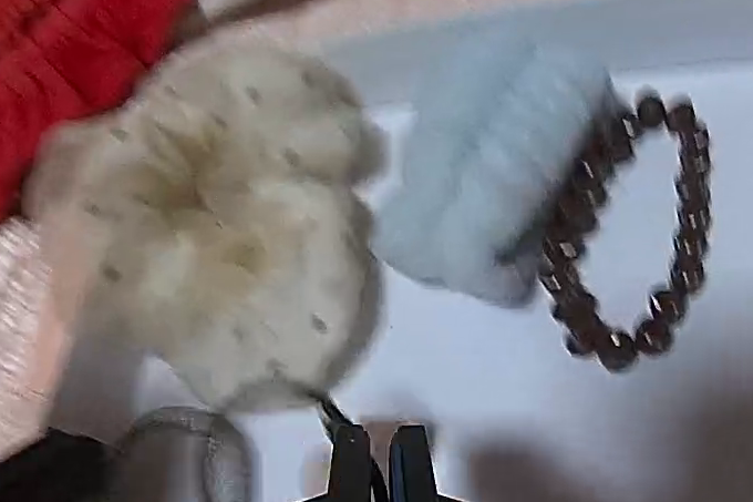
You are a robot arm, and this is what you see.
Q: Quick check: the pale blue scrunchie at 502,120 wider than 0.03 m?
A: yes
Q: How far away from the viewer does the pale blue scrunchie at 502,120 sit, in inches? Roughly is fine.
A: approx. 7 in
